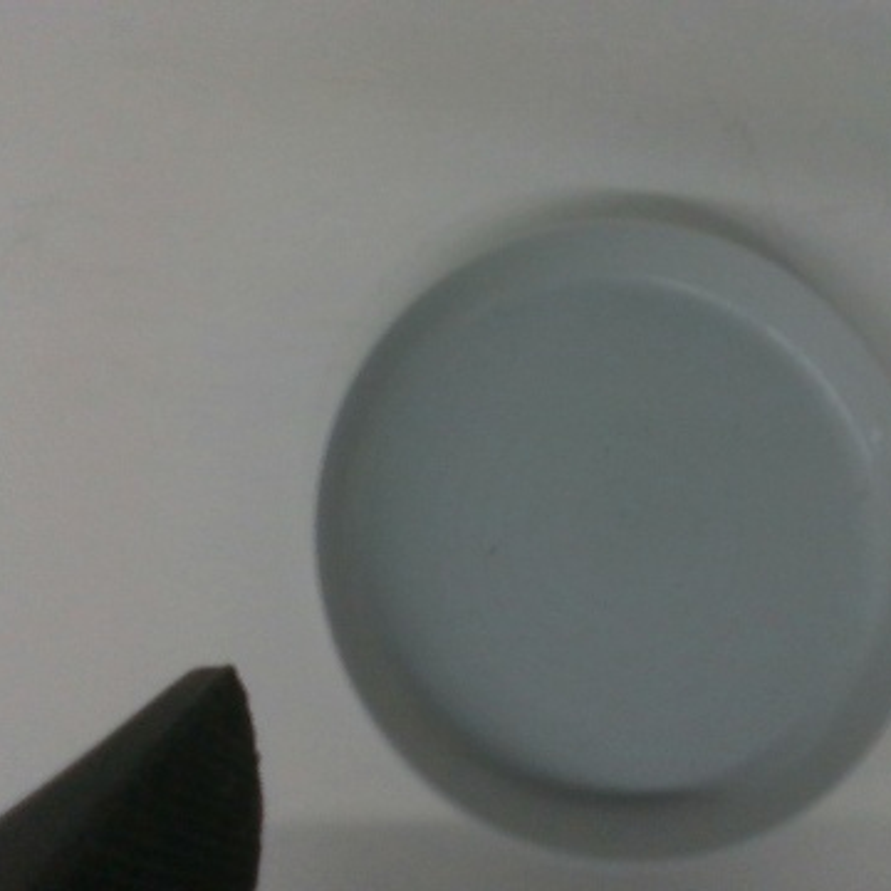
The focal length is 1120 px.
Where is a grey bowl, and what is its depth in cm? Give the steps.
Position in the image: (619, 518)
Opposite edges: (461, 268), (790, 815)
Apparent span = √((790 − 461)² + (815 − 268)²) = 638 px
True span ≈ 18.3 cm
Distance from the camera = focal length × true span ÷ apparent span = 1120 × 18.3 ÷ 638 = 32.1 cm
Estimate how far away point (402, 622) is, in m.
0.31
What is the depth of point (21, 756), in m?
0.29
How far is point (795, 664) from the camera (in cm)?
33.2
